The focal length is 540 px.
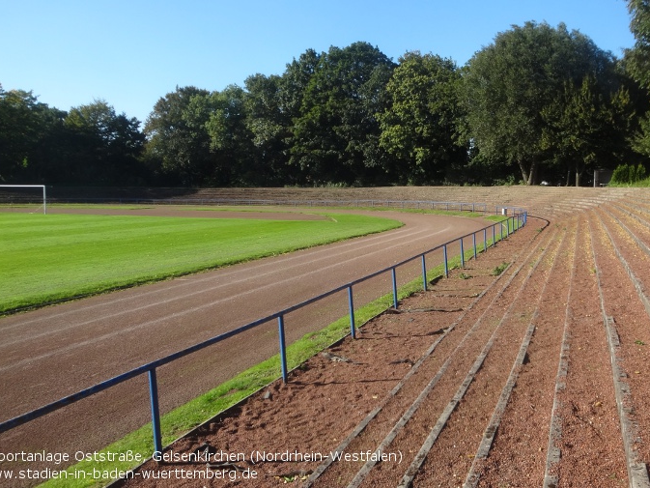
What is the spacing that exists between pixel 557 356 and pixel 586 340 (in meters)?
0.56

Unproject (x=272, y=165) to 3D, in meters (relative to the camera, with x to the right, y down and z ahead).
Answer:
(-6.99, -10.63, 73.72)

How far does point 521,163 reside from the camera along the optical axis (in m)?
54.4

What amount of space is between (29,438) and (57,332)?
4892mm

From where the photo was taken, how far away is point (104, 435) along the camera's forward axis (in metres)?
5.99

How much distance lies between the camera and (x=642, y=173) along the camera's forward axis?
128ft

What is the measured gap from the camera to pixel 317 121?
6728cm

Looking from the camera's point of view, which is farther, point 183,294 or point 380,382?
point 183,294

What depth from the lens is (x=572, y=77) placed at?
4767 cm

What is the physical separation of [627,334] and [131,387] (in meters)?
6.39

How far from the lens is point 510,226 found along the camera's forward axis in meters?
27.5

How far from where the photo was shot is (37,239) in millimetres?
27801

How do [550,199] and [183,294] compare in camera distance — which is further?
[550,199]

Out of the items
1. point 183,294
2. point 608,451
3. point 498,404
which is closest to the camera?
point 608,451

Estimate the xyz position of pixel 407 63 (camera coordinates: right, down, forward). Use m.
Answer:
(9.45, -20.71, 61.04)

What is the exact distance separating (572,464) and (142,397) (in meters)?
5.36

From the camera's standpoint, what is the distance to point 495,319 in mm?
8939

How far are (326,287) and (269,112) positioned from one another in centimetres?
6045

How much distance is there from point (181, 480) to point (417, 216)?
131 feet

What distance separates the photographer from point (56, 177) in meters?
77.7

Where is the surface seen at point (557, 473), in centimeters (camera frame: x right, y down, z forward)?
(163, 160, 364)

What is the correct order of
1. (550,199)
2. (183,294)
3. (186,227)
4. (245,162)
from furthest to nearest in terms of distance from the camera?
(245,162) > (550,199) > (186,227) > (183,294)

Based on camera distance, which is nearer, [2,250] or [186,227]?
[2,250]
